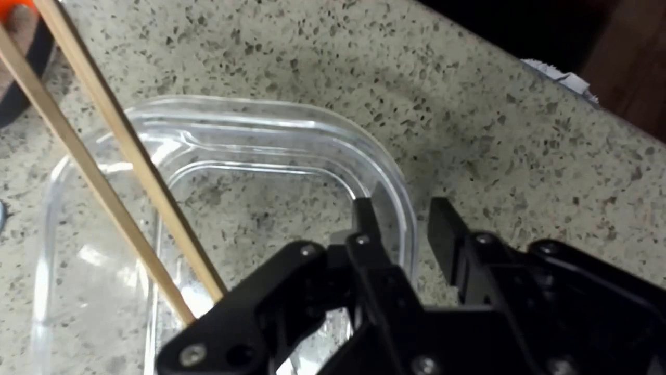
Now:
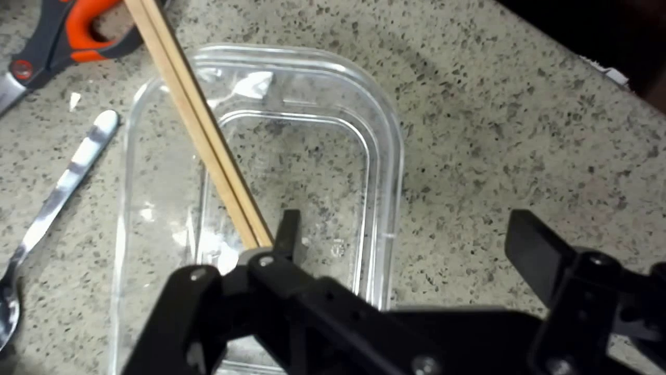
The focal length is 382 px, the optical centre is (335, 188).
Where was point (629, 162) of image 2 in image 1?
[613, 187]
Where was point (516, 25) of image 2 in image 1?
[477, 47]
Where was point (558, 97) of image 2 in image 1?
[531, 124]
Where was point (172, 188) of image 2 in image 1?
[90, 285]
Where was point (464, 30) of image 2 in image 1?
[421, 59]
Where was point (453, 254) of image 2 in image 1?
hidden
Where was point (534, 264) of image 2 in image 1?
on the gripper
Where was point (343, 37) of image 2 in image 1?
[282, 78]
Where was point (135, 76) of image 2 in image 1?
[20, 151]
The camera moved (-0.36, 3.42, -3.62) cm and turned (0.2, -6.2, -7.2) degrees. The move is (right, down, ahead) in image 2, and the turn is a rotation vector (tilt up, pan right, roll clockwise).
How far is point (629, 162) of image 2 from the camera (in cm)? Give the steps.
Same point in image 1: (613, 187)
Lens distortion: small
With the camera's turn undone = (613, 187) rotated by (-0.2, 6.2, 7.2) degrees = (679, 229)
Disparity in y = 229 − 162 = 67 px
Pixels from centre = 229 − 188 = 41 px
Depth = (focal length × move down − pixels from centre × move ahead) / disparity = (382 × 3.42 − 41 × (-3.62)) / 67 = (1306.44 − (-148.42)) / 67 = 1454.86 / 67 = 21.7 cm
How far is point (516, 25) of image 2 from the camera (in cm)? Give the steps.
Same point in image 1: (477, 47)
Lens distortion: small
With the camera's turn undone = (477, 47) rotated by (-0.2, 6.2, 7.2) degrees = (544, 64)
Disparity in y = 64 − 25 = 39 px
Pixels from centre = 64 − 188 = -124 px
Depth = (focal length × move down − pixels from centre × move ahead) / disparity = (382 × 3.42 − (-124) × (-3.62)) / 39 = (1306.44 − 448.88) / 39 = 857.56 / 39 = 22.0 cm
